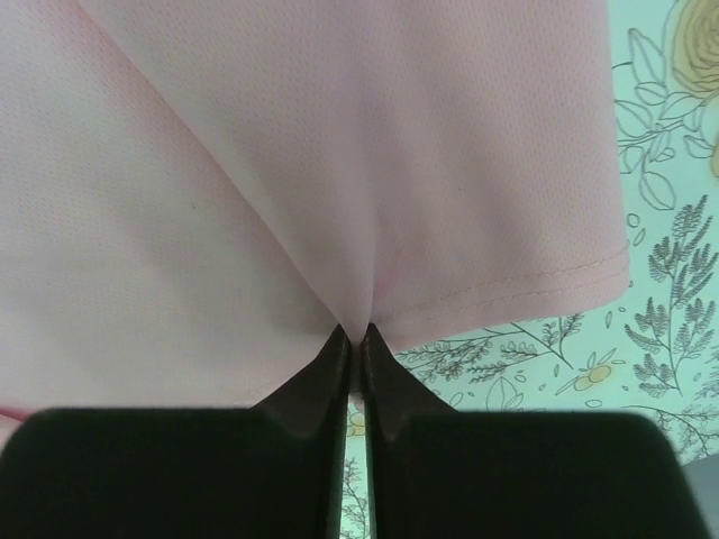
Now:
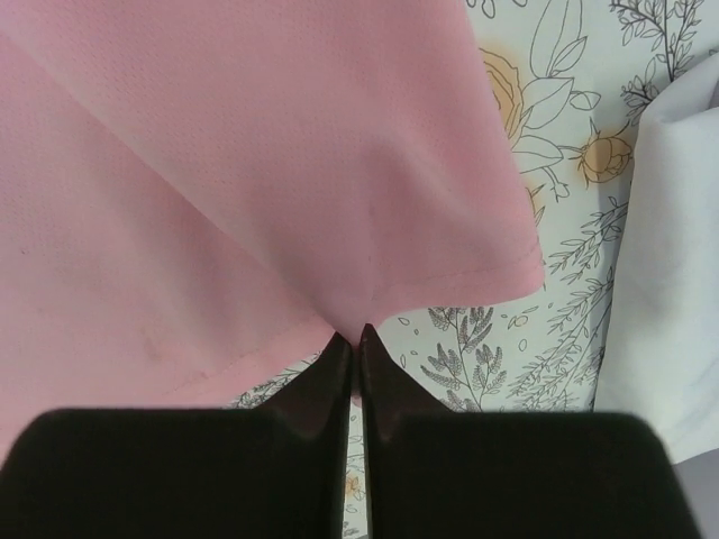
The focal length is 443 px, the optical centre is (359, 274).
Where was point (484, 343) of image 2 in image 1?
[698, 296]
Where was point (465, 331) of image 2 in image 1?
[681, 283]
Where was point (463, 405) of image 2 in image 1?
[657, 372]
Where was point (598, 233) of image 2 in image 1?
out of view
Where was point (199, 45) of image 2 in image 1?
out of view
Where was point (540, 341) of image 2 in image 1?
out of view
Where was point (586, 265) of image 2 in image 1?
out of view
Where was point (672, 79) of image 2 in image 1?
out of view
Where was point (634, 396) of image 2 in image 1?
out of view
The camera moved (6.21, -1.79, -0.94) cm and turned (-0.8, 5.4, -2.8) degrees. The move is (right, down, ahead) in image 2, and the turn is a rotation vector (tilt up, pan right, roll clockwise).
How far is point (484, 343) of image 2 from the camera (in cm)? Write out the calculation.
In image 1: (698, 296)
Lens distortion: small
Corrected for the turn = (698, 296) rotated by (0.8, -5.4, 2.8) degrees = (635, 303)
Parallax in x = 635 − 484 = 151 px
Pixels from centre = 635 − 359 = 276 px
Depth = (focal length × move right − pixels from centre × move ahead) / parallax = (443 × 6.21 − 276 × (-0.94)) / 151 = (2751.03 − (-259.44)) / 151 = 3010.47 / 151 = 19.9 cm
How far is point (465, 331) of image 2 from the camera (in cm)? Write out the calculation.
In image 1: (681, 283)
Lens distortion: small
Corrected for the turn = (681, 283) rotated by (0.8, -5.4, 2.8) degrees = (620, 290)
Parallax in x = 620 − 465 = 155 px
Pixels from centre = 620 − 359 = 261 px
Depth = (focal length × move right − pixels from centre × move ahead) / parallax = (443 × 6.21 − 261 × (-0.94)) / 155 = (2751.03 − (-245.34)) / 155 = 2996.37 / 155 = 19.3 cm
